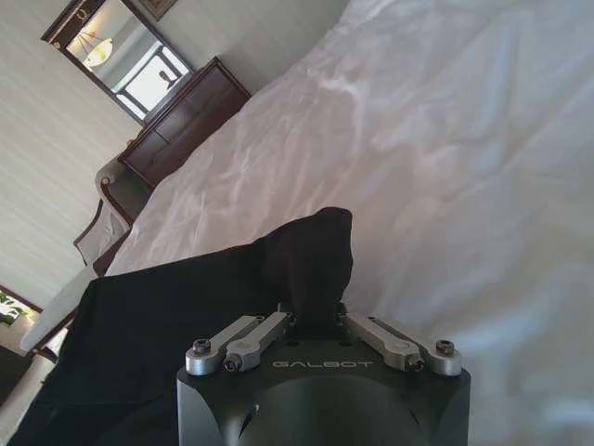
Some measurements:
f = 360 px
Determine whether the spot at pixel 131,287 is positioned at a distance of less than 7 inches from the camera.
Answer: No.
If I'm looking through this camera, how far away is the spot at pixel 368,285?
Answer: ~11.6 inches.
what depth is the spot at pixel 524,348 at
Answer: ~7.3 inches.
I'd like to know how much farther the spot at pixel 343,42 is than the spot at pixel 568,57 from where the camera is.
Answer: ~29.5 inches.
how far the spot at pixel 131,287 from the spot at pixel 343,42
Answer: ~38.6 inches.
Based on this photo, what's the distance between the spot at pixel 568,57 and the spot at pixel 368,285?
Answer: ~9.6 inches.
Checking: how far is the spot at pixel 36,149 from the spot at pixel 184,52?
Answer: ~62.7 inches.
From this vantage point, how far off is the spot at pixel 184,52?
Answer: ~122.2 inches.
